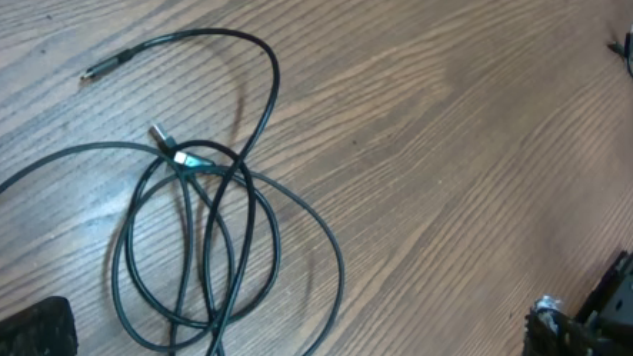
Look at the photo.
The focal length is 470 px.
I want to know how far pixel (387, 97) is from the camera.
It's 0.455 m away.
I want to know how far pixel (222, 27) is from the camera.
It's 0.380 m away.
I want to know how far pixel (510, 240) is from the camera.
It's 0.510 m away.
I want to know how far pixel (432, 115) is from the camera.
It's 0.481 m away.
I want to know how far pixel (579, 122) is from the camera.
It's 0.606 m away.
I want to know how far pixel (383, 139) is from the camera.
It's 0.445 m away.
